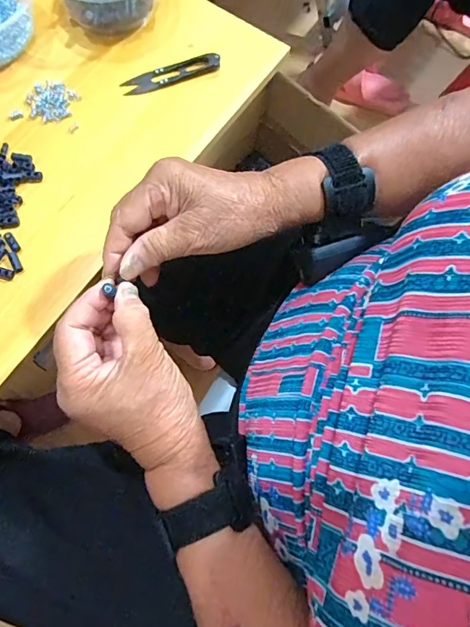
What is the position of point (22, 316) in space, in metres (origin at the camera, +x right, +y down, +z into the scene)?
(-0.184, 0.002, 0.351)

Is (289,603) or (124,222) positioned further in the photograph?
(124,222)

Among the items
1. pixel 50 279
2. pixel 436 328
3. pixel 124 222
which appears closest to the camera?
pixel 436 328

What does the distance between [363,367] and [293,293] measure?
0.141 m

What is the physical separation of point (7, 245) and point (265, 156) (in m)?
0.713

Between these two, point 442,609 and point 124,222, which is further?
point 124,222

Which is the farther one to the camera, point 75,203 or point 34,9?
point 34,9

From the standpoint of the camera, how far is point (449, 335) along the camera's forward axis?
18.4cm

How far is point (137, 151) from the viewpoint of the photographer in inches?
16.02

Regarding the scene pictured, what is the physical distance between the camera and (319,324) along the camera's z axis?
0.947 feet

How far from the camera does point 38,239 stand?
37.0cm

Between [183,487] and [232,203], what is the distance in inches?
7.04

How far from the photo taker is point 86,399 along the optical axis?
25.6cm

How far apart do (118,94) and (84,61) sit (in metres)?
0.054

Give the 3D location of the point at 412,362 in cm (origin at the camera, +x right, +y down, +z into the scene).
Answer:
(7.4, 2.0, 19.5)

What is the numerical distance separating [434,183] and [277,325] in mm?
147

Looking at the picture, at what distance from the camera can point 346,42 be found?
0.819m

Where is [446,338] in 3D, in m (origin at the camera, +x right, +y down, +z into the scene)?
(0.084, 0.010, 0.185)

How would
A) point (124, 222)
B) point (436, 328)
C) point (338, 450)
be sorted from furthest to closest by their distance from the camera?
1. point (124, 222)
2. point (338, 450)
3. point (436, 328)

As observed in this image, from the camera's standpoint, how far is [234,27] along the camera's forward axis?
0.444 metres

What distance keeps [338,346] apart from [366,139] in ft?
0.487

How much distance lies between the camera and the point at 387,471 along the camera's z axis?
0.186 metres

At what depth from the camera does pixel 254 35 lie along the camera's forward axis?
44.7cm
